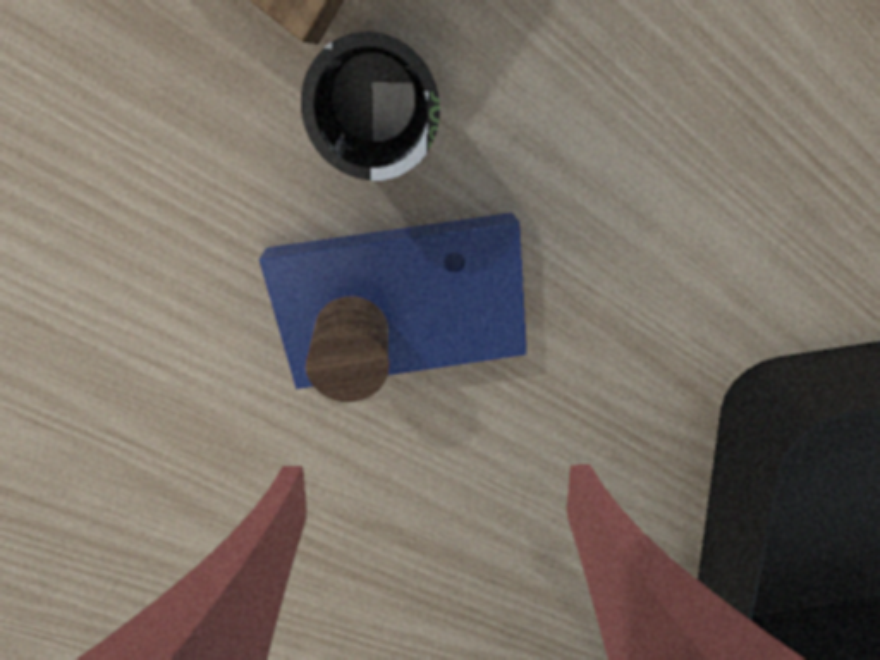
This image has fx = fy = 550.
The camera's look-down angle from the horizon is 63 deg.
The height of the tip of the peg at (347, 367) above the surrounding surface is 3.0cm.
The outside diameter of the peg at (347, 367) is 2.9cm.
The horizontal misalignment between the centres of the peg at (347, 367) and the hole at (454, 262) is 4.9cm.
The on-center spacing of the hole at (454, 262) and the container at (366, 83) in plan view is 6.4cm.
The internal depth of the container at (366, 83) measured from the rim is 4.4cm.
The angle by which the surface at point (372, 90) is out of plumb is 90 deg.
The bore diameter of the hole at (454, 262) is 0.8cm.
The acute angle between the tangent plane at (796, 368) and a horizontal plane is 90 deg.
